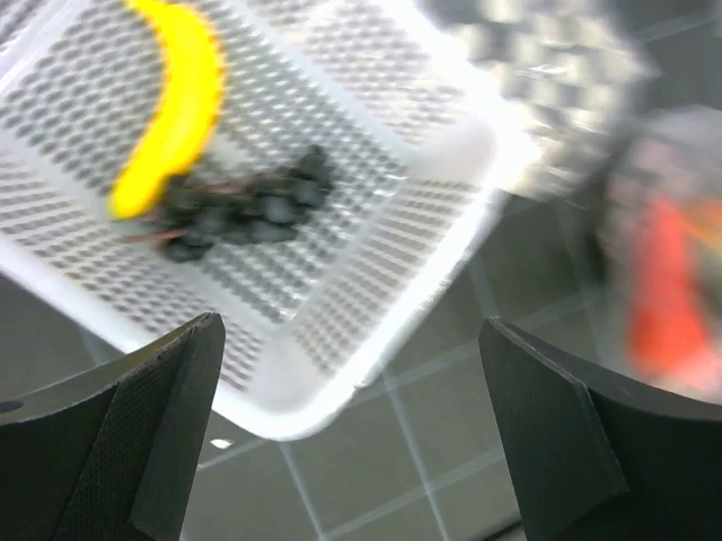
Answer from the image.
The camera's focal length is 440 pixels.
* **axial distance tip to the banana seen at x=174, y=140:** 7.3 inches.
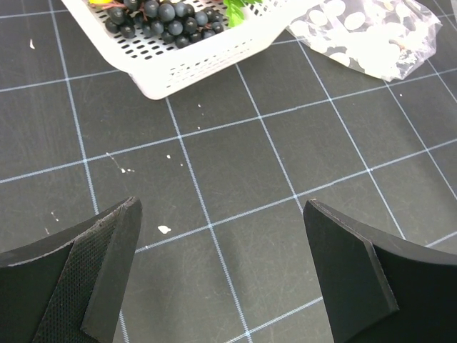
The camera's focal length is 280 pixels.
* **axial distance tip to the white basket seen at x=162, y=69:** 5.2 inches.
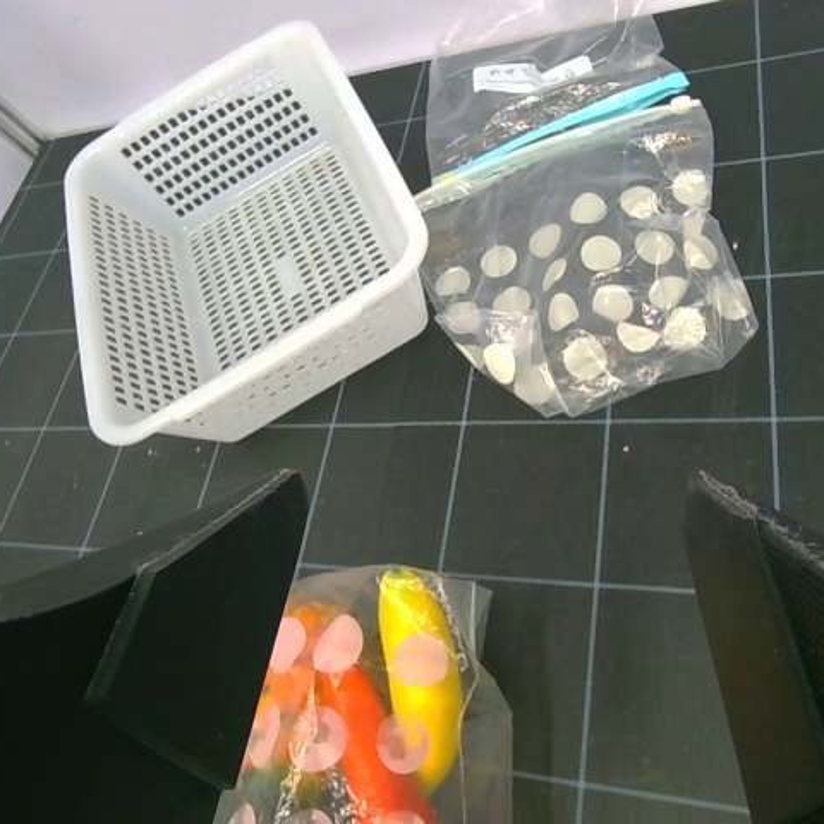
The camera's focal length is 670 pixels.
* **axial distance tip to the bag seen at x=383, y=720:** 0.2 inches.
